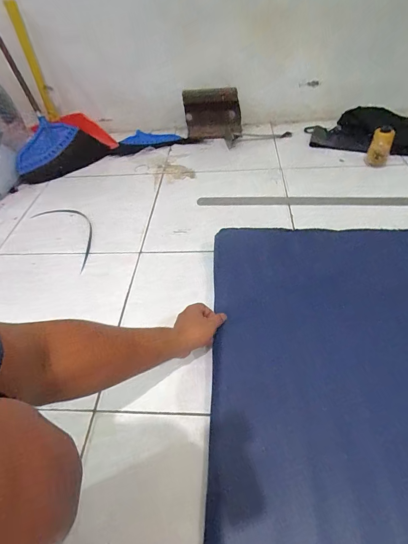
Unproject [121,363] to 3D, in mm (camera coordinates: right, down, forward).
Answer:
(-109, 121, 421)

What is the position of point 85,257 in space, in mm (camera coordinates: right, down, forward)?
(-311, -39, 836)

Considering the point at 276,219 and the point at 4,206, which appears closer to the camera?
the point at 276,219

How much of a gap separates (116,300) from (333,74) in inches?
47.37

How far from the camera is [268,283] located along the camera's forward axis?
71.0cm

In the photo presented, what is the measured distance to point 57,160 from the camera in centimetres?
113.4

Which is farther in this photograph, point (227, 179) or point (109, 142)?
point (109, 142)

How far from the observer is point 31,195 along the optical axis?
108.4 cm

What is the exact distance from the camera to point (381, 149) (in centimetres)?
97.2

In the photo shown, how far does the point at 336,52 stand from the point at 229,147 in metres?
0.537

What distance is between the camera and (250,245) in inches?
29.15

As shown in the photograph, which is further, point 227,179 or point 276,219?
point 227,179

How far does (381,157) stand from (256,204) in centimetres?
43.0

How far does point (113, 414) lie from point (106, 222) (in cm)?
57.9

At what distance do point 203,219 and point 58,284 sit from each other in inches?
16.41

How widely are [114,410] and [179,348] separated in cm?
17.5

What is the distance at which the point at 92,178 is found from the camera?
3.716ft

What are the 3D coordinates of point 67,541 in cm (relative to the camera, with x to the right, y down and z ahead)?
(-18.3, 36.2, 42.7)

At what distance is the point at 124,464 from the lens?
487 mm

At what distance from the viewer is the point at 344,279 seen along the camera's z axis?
2.310 feet

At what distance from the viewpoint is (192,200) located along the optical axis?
977 mm

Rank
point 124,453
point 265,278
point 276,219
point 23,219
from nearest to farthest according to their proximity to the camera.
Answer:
point 124,453
point 265,278
point 276,219
point 23,219

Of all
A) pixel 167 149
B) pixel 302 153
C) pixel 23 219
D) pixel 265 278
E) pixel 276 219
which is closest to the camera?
pixel 265 278
